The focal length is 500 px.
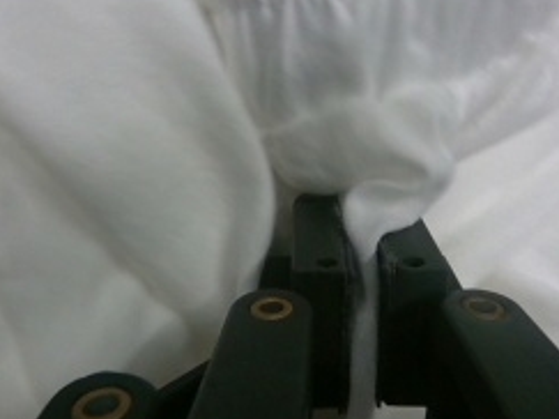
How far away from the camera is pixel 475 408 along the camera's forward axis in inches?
2.32

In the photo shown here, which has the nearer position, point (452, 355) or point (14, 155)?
point (452, 355)

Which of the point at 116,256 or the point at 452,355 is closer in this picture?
the point at 452,355

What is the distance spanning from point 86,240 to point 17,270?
0.049ft

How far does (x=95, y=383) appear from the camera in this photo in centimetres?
6.2

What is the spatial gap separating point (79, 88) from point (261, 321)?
0.213ft

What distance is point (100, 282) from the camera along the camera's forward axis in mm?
103

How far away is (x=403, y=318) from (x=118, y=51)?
0.075 m

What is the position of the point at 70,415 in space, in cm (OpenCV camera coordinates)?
(-2.4, 2.4, 5.7)

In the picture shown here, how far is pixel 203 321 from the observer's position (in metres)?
0.099

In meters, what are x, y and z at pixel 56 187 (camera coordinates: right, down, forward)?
(-0.046, -0.004, 0.105)

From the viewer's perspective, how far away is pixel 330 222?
3.71 inches

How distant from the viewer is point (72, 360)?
9.8 cm

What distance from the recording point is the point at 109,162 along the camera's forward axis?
0.331 ft

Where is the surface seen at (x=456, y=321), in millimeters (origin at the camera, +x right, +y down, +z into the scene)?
(24, 15, 67)

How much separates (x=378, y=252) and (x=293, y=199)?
0.079 ft

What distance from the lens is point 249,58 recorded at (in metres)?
0.101

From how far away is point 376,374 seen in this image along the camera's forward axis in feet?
0.270

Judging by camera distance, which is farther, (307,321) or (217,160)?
(217,160)

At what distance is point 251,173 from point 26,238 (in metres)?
0.048
